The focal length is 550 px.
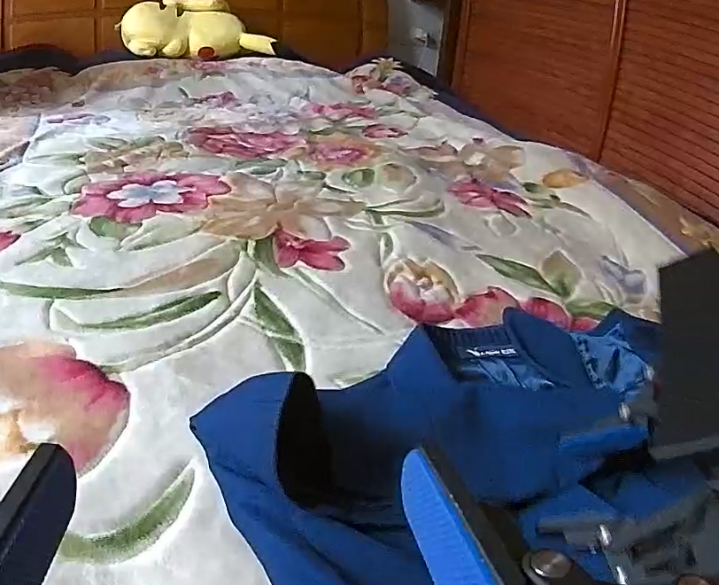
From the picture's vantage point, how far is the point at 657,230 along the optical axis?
0.785 metres

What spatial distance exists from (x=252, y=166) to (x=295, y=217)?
22.2 cm

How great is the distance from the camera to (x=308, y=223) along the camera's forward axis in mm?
658

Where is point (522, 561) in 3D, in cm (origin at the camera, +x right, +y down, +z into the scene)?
(2.9, 4.4, 8.1)

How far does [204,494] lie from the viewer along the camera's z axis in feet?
0.933

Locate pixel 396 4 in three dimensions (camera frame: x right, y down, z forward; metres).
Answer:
(0.196, -1.135, 1.972)

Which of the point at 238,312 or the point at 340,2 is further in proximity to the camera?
the point at 340,2

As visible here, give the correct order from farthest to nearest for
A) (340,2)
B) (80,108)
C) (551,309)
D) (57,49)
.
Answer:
(340,2) → (57,49) → (80,108) → (551,309)

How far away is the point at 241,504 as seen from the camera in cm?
25.0

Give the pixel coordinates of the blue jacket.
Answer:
(359,519)

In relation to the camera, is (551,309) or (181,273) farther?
(551,309)

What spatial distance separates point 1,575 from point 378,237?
0.603 m

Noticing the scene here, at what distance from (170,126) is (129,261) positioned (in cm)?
61.2

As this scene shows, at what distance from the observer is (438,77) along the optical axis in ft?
5.886

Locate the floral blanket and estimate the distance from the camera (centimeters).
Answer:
(164, 271), 50.3 centimeters

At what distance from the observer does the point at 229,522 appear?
27.2cm

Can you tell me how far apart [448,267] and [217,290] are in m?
0.265

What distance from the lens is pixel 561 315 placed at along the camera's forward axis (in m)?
0.570

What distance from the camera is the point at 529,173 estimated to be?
3.107 ft
